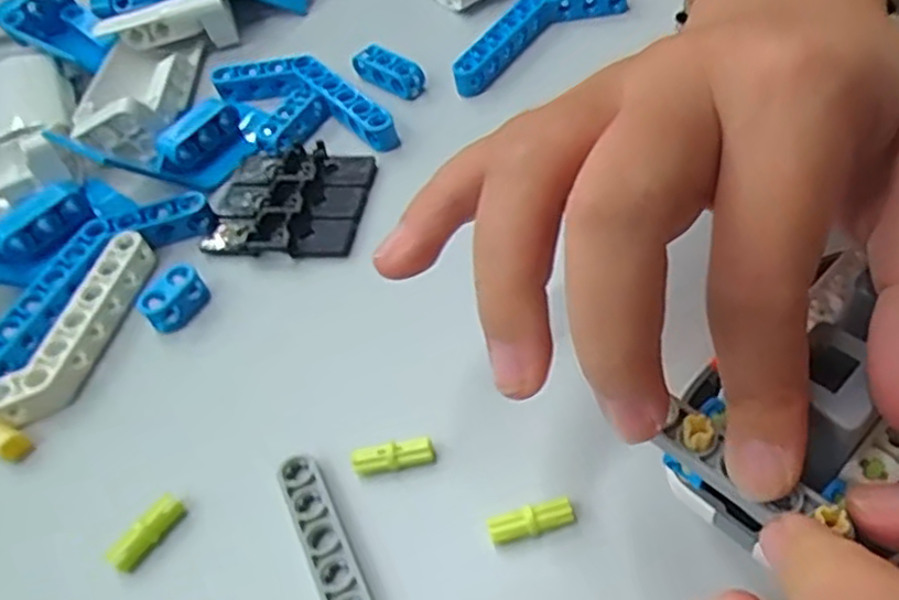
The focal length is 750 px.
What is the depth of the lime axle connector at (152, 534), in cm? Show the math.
Endpoints: (181, 499), (114, 570)
Actual span ≈ 2.4 cm
Span in pixels = √((181 − 114)² + (570 − 499)²) = 98 px
Depth = focal length × actual span ÷ span in pixels = 750 × 2.4 ÷ 98 = 18.4 cm
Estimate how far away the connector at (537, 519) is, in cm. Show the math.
Endpoints: (488, 533), (575, 510)
Actual span ≈ 2.1 cm
Span in pixels = √((575 − 488)² + (533 − 510)²) = 90 px
Depth = focal length × actual span ÷ span in pixels = 750 × 2.1 ÷ 90 = 17.5 cm
